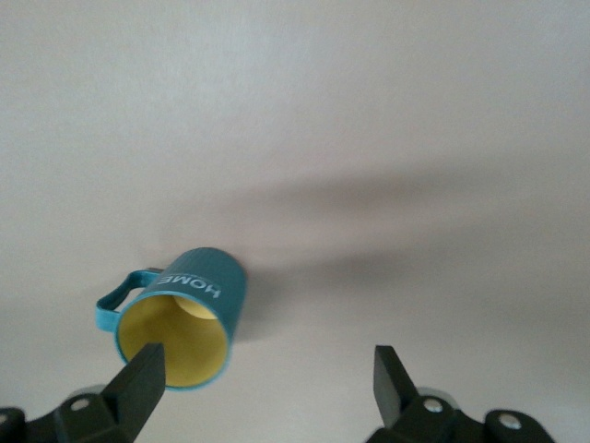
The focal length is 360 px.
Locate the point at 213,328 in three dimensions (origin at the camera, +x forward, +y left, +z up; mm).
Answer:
(313, 74, -92)

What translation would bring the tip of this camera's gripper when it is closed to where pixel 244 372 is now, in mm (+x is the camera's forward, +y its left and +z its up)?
(200, 43, -93)

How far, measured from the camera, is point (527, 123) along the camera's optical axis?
11.62 inches

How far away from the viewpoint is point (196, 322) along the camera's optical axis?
319 millimetres

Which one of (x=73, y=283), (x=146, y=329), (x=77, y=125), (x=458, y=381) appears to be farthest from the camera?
(x=458, y=381)

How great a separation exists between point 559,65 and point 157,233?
366mm

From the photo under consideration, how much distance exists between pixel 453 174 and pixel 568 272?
0.150m

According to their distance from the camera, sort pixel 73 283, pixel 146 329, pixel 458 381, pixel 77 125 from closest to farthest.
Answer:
1. pixel 146 329
2. pixel 77 125
3. pixel 73 283
4. pixel 458 381

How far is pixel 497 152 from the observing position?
0.991 ft

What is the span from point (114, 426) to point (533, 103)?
1.141 ft

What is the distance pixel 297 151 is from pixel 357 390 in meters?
0.252

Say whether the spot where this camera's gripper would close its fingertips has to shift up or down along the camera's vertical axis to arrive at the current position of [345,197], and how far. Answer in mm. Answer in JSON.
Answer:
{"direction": "up", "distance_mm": 82}

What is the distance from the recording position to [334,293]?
33.9 cm

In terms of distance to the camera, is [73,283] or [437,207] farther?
[73,283]

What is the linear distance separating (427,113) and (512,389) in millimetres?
296

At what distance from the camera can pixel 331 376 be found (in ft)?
1.195

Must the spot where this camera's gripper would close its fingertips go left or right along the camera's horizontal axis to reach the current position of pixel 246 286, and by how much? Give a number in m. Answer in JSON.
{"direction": "left", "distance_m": 0.036}

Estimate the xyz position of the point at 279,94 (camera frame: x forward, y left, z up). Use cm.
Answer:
(29.1, 1.4, 10.5)

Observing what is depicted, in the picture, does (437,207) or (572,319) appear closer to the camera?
(437,207)

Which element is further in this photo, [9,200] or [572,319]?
[572,319]

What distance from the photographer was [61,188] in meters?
0.314

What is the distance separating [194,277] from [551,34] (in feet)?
1.094

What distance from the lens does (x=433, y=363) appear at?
0.359 metres

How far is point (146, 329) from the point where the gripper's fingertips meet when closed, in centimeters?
15.9

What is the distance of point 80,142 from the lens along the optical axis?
0.995 ft

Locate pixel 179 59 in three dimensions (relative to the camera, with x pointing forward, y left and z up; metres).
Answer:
(0.285, 0.095, 0.131)

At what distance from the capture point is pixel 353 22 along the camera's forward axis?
0.905 feet
